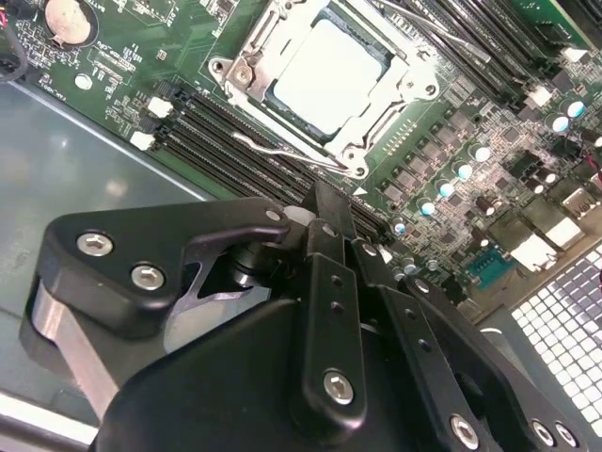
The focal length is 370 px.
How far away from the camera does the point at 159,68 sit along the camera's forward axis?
0.189 metres

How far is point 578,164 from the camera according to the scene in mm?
213

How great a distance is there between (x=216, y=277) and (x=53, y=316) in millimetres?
46

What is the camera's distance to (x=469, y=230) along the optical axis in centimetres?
23.6

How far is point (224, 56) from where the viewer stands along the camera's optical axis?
0.612 ft

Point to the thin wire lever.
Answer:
(269, 151)

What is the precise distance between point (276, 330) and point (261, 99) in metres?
0.140

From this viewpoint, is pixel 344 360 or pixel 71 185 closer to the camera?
pixel 344 360

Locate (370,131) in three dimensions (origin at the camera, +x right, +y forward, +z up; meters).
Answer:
(0.038, 0.200, 0.049)

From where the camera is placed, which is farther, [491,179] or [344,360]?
[491,179]

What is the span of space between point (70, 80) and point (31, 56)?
0.066ft

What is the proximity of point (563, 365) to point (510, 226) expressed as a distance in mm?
80

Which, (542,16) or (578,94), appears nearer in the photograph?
(542,16)

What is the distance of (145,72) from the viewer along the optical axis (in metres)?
0.190

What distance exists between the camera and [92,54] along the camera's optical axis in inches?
7.29

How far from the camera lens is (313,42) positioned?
17.6 centimetres

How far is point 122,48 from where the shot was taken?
18.4 cm

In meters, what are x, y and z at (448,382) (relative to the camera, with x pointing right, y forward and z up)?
(0.031, 0.077, -0.033)
